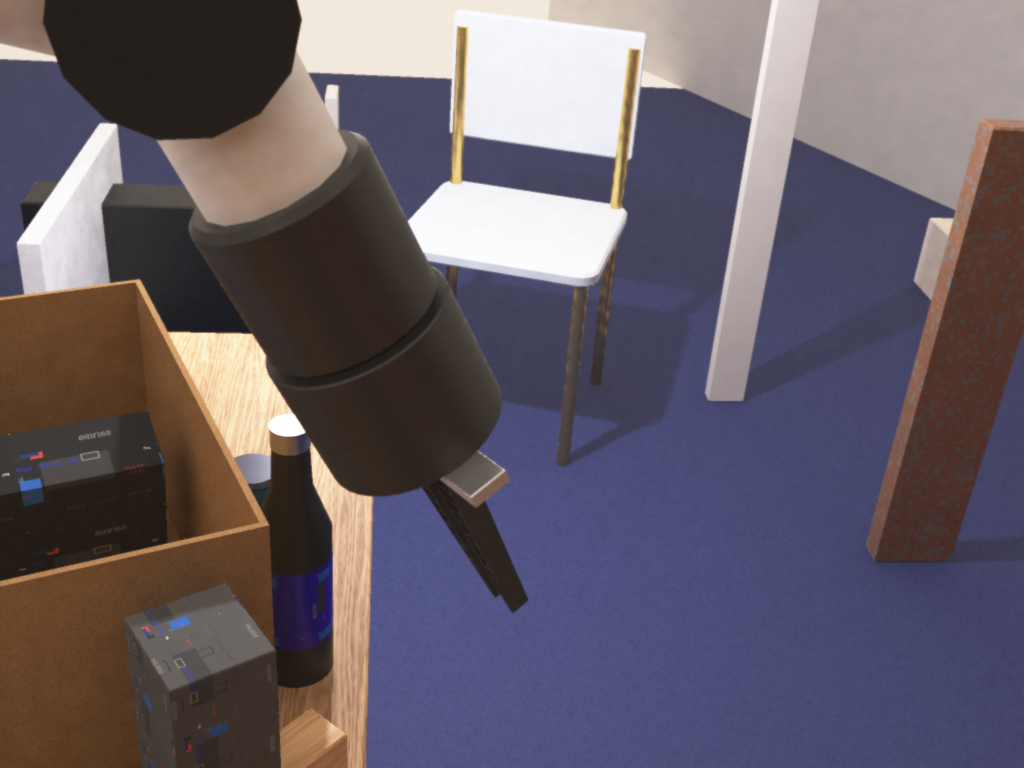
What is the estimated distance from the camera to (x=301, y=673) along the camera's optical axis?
3.112ft

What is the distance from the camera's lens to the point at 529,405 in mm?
2806

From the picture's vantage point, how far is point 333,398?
1.384 ft

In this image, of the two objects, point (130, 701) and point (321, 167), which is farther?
point (130, 701)

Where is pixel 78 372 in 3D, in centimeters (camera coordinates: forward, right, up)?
(108.9, -39.8, 1.1)

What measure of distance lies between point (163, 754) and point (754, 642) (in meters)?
1.578

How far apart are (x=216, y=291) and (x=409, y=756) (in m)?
1.377

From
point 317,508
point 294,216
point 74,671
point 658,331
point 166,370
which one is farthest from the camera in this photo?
point 658,331

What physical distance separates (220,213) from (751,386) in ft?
8.730

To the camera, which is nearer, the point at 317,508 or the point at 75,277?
the point at 317,508

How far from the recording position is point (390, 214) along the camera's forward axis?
411 millimetres

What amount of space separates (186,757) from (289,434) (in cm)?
24.4

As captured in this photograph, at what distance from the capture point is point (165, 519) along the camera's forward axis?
98.0cm

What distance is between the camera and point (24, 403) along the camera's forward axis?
1.079 metres

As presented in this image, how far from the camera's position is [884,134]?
437.7 centimetres

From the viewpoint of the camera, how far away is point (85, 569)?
2.384 ft

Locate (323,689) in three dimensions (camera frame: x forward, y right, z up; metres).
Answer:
(0.956, -0.152, -0.246)

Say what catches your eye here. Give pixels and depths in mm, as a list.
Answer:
- bottle [298, 560]: 892 mm
